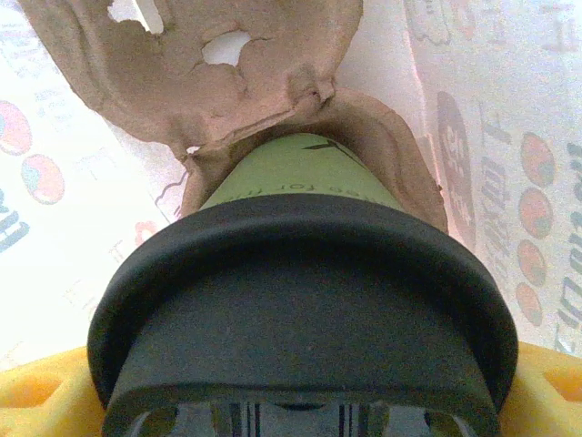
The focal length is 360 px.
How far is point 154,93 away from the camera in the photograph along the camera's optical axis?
145 millimetres

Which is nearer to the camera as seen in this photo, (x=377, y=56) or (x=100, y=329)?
(x=100, y=329)

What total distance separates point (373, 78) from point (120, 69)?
11.1 centimetres

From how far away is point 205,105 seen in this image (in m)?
0.147

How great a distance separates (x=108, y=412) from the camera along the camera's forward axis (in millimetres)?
56

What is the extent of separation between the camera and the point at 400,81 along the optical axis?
0.564 feet

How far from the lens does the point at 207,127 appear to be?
14.8 centimetres

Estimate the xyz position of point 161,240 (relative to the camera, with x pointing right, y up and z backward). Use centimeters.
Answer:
(-2.3, -0.3, -6.3)

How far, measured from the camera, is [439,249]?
5.9 centimetres

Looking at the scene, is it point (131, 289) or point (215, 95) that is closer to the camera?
point (131, 289)

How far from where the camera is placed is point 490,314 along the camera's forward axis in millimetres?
63

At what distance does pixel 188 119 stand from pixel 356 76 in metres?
0.083

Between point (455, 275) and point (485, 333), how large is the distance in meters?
0.015

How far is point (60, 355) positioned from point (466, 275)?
0.086 m

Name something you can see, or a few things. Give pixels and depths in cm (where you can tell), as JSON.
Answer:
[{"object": "cardboard tray", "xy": [228, 82], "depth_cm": 14.6}, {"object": "coffee cup", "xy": [300, 177]}, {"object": "takeout coffee", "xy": [300, 301], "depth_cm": 5.5}, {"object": "pulp carrier", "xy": [137, 82], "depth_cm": 14.2}]

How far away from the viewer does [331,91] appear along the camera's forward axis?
0.461ft

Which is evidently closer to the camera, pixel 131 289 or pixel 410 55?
pixel 131 289

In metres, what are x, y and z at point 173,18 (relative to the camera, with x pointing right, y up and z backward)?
(-0.045, 0.078, -0.137)
